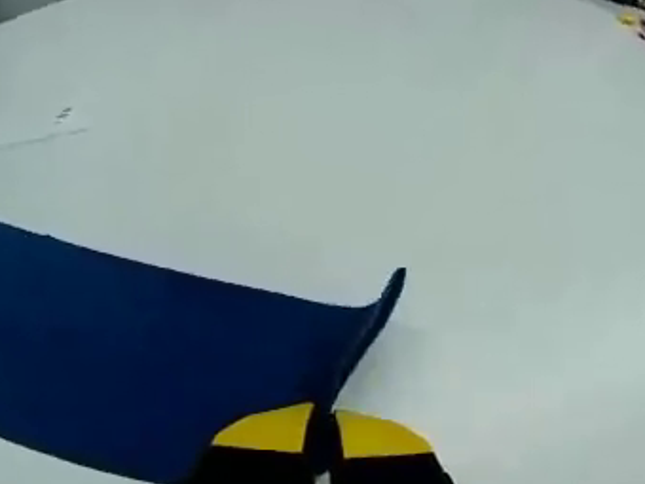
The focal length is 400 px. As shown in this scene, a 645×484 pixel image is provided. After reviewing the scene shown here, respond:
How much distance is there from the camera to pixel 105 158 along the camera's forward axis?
261 mm

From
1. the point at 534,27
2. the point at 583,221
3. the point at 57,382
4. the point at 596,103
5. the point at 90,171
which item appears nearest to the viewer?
the point at 57,382

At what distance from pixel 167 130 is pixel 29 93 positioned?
0.242 metres

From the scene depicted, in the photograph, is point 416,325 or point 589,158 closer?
point 416,325

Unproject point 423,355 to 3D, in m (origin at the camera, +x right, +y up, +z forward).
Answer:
(0.046, -0.052, 0.172)

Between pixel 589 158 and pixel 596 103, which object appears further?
pixel 596 103

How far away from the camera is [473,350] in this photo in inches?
6.78

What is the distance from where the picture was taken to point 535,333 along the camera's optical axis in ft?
0.578

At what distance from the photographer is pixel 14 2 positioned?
58.03 inches

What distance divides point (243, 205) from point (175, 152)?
7.8 centimetres

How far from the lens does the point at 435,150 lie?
263 mm

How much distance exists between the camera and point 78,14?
543 millimetres

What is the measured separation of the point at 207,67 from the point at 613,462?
0.427 m

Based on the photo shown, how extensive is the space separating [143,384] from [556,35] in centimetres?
62.3

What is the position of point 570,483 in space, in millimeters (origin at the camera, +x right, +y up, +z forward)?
(109, -107, 127)

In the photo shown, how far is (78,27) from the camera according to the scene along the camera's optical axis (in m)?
0.483

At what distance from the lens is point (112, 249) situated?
0.208 meters

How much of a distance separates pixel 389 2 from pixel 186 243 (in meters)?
0.456

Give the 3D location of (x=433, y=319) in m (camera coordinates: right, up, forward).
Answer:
(0.053, -0.037, 0.183)

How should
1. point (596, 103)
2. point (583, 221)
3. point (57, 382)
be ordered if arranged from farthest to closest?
point (596, 103), point (583, 221), point (57, 382)

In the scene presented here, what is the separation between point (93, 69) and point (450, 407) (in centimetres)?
45.8

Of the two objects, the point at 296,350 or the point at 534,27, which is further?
the point at 534,27

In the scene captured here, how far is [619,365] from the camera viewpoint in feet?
0.526
